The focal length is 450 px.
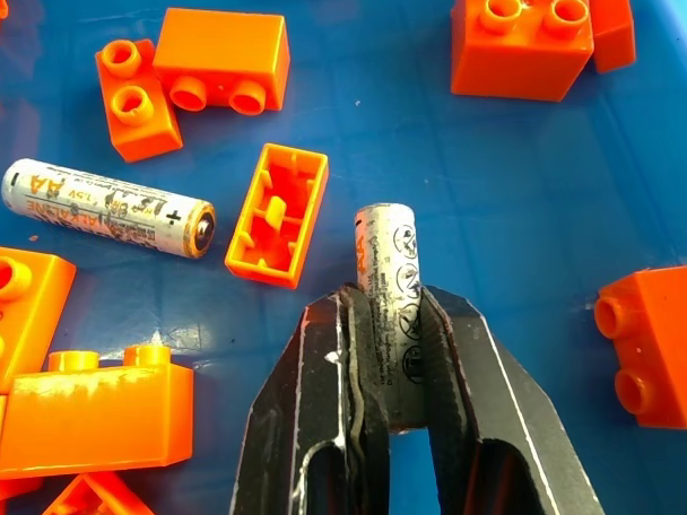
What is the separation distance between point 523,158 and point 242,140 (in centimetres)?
7.6

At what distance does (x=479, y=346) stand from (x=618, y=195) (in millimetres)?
72

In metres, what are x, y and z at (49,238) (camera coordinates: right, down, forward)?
(-0.076, -0.005, 0.113)

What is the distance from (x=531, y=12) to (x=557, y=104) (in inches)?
1.03

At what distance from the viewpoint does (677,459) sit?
9.6 centimetres

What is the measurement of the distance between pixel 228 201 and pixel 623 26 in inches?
4.28

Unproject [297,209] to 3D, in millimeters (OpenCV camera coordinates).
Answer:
(-11, -12, 109)

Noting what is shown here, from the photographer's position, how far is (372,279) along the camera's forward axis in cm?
9.3

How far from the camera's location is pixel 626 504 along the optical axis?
93mm

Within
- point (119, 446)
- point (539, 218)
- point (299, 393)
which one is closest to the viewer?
point (299, 393)

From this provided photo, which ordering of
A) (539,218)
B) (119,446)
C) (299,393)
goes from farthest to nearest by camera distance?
(539,218) > (119,446) > (299,393)

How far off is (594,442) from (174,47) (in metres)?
0.135

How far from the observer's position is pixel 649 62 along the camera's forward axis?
126 mm

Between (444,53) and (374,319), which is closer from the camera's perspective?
(374,319)

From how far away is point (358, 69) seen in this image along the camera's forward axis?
13.0cm

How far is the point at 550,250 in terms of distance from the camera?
111 millimetres

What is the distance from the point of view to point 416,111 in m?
0.125

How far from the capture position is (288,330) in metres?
0.106

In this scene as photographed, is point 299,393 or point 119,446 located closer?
point 299,393

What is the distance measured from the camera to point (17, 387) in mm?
88

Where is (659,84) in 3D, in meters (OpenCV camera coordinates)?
(0.088, -0.048, 0.124)

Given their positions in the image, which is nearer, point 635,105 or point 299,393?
point 299,393

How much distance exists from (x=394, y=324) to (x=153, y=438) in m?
0.052
